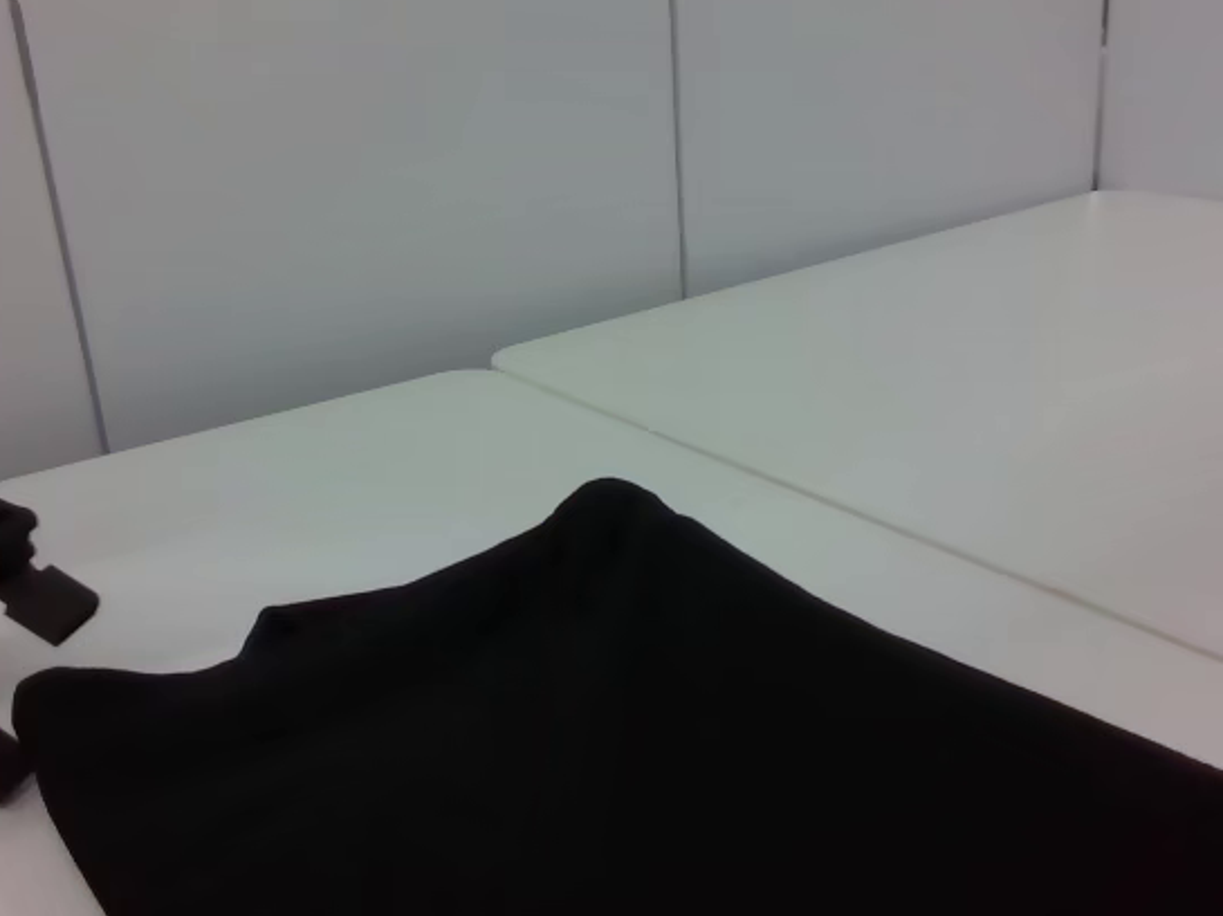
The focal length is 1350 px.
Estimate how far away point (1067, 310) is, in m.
0.81
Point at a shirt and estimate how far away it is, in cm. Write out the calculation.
Pixel: (685, 755)
Edge pixels: (14, 706), (1067, 706)
Apparent size = 1067 - 14 = 1053 px
True size ≈ 33.4 cm
Distance = focal length · true size / apparent size = 1350 · 33.4 / 1053 = 42.8 cm
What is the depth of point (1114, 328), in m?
0.77
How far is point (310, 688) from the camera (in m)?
0.46
